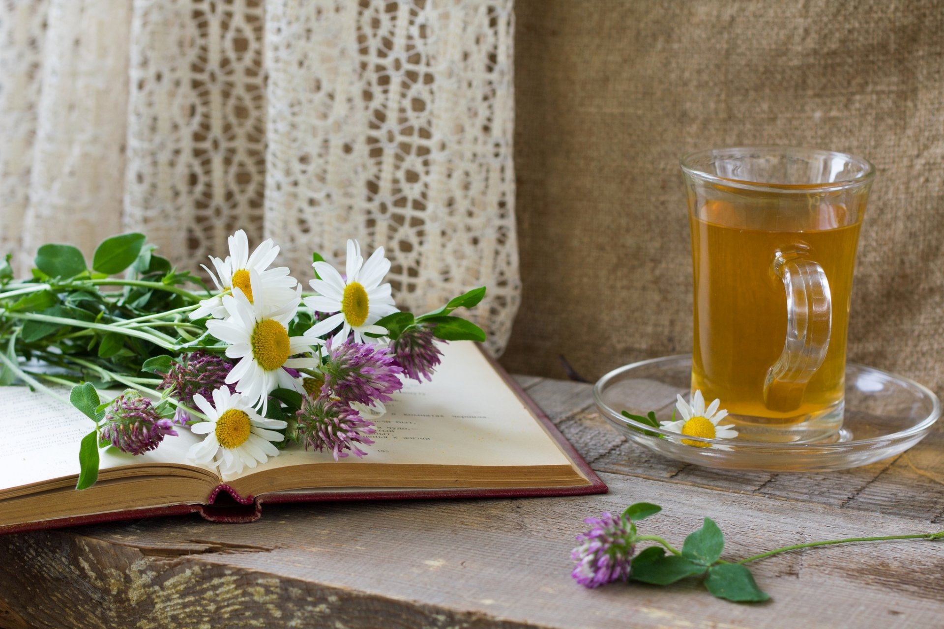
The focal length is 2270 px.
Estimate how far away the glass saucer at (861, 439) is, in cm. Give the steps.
Opposite edges: (594, 400), (936, 421)
Physical span ≈ 14.0 cm
Span in pixels = √((936 - 594)² + (421 - 400)²) = 343 px
Depth = focal length · physical span / span in pixels = 2270 · 14.0 / 343 = 92.7 cm
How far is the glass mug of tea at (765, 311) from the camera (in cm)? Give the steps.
Opposite edges: (776, 146), (776, 441)
Physical span ≈ 11.7 cm
Span in pixels = 441 - 146 = 295 px
Depth = focal length · physical span / span in pixels = 2270 · 11.7 / 295 = 90.0 cm
